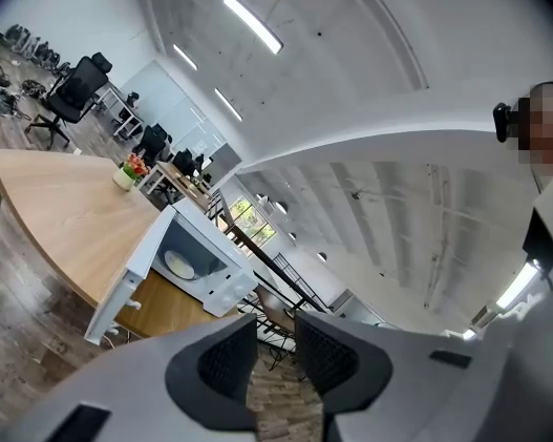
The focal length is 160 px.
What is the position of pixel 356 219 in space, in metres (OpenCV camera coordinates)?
(2.266, -0.050, 4.258)

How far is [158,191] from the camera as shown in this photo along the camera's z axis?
9.613ft

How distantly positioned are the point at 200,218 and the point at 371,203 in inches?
147.30

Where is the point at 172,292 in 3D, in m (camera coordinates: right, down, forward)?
(-0.380, 0.257, 0.481)

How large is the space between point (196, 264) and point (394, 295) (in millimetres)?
6586

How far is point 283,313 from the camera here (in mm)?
1491

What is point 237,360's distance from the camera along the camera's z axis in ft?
0.236

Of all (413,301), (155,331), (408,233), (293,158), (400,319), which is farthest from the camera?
(400,319)

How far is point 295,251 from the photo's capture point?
680.2 cm

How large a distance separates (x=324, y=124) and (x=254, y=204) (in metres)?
3.976

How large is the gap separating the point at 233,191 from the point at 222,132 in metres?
2.135

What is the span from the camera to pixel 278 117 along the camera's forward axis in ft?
12.042

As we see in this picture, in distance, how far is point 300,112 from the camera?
3067mm

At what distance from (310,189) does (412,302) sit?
523.4cm

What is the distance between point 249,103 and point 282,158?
312.3 cm

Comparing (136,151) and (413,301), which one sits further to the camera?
(413,301)

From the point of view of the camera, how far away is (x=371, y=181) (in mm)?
2973

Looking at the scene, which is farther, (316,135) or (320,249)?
(320,249)

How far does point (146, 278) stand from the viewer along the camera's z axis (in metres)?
0.417

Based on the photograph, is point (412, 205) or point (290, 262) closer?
point (412, 205)

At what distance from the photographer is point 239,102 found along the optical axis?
13.773 ft

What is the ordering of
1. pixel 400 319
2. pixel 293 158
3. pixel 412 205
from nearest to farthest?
pixel 293 158
pixel 412 205
pixel 400 319

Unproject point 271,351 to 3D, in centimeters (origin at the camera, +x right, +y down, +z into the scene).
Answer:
(-6.8, 193.2, 192.4)
